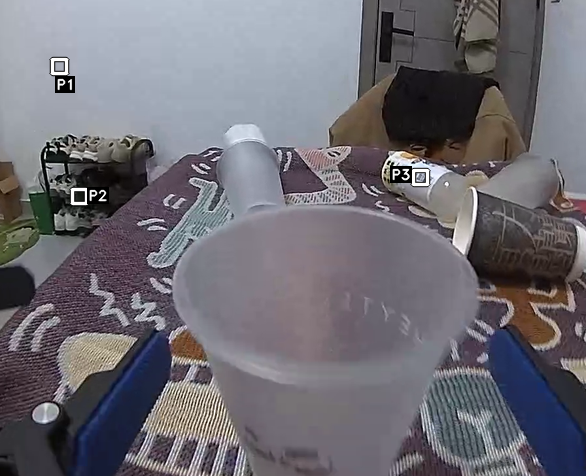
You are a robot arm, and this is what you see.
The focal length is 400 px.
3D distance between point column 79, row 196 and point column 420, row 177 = 199.1 cm
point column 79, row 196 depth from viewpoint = 197.7 cm
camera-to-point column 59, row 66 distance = 184.4 cm
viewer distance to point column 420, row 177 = 52.3 cm
